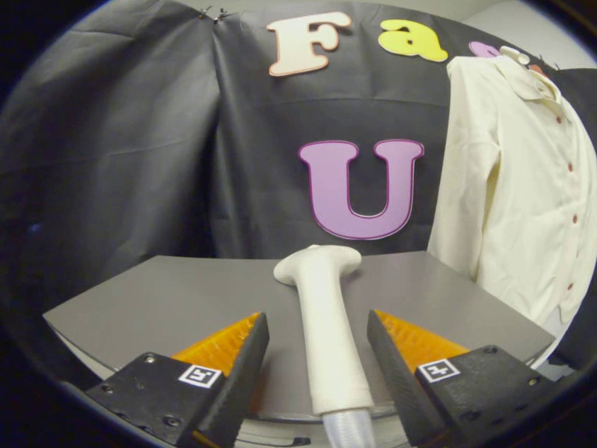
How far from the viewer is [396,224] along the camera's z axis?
58.1cm

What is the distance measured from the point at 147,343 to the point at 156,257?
0.30 metres

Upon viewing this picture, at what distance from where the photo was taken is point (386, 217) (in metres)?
0.58

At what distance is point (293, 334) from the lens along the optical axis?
0.570 feet

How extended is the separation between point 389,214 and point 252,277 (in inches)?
16.67

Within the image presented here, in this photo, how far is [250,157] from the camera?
0.58 m

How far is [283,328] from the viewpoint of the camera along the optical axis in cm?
18.4

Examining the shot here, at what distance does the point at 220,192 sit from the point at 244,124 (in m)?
0.22

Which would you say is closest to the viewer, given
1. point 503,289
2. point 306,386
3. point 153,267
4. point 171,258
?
point 306,386

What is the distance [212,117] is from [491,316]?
2.169 feet

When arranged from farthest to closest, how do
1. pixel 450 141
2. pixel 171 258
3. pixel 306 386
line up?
pixel 171 258, pixel 450 141, pixel 306 386

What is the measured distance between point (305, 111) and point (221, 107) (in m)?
0.23

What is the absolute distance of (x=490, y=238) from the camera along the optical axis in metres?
0.20

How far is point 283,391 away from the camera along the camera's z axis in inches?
4.21

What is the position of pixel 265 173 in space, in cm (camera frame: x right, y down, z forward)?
(-8.9, -15.4, 59.8)

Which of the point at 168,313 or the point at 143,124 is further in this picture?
the point at 143,124

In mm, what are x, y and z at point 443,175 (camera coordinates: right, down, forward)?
(209, -82, 281)

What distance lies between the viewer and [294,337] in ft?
0.56

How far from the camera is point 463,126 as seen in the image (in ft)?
0.70

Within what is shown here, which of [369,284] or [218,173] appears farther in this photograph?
[218,173]

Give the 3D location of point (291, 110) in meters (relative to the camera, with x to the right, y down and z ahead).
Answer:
(-0.026, -0.343, 0.543)

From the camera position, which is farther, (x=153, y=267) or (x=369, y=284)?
(x=153, y=267)

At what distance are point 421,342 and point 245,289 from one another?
0.715ft
